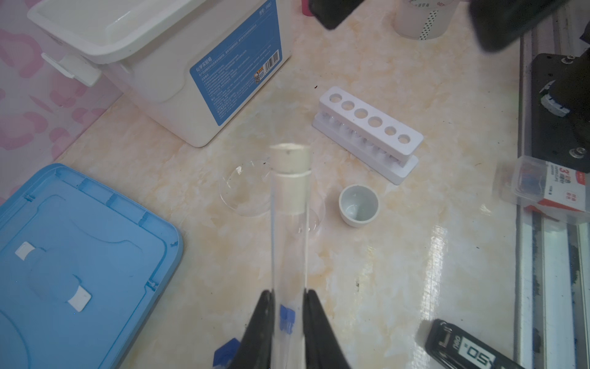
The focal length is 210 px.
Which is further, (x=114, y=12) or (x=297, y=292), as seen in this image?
(x=114, y=12)

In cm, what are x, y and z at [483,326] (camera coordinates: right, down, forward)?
(19.0, 12.9, 19.8)

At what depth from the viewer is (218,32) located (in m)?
0.26

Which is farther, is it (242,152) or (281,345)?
(242,152)

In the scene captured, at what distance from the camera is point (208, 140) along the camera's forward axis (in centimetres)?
34.2

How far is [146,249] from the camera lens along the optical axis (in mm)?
278

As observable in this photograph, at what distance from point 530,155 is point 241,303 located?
0.40 m

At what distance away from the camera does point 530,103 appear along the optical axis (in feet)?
0.97

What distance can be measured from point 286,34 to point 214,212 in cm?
32.1

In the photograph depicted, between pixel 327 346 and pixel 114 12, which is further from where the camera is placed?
pixel 114 12

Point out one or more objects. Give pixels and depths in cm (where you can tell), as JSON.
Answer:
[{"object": "clear white-stoppered test tube", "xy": [289, 191]}, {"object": "white holed rack", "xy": [367, 128], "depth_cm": 26.1}, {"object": "worktop", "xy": [415, 255], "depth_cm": 23.4}]

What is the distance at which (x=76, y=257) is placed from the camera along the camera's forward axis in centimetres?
28.7

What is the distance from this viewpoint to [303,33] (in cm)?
45.9

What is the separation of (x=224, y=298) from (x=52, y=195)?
35.2 centimetres

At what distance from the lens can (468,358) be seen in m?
0.16

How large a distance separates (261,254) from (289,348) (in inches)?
6.93

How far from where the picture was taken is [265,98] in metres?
0.39

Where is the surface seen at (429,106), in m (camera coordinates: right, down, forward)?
(0.224, -0.114, 0.324)
